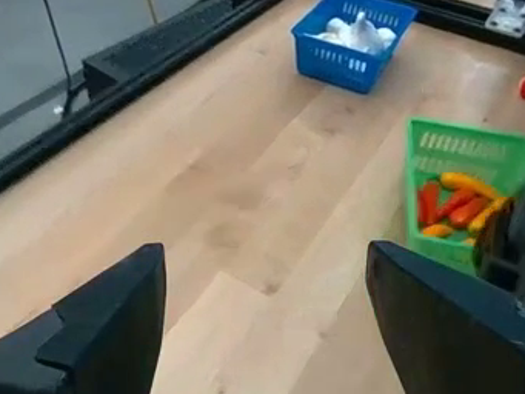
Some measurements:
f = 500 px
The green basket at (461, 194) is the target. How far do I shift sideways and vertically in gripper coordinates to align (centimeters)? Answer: 20.8 cm to the right, then 10.7 cm down
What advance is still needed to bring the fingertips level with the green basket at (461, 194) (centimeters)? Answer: ~32.4 cm
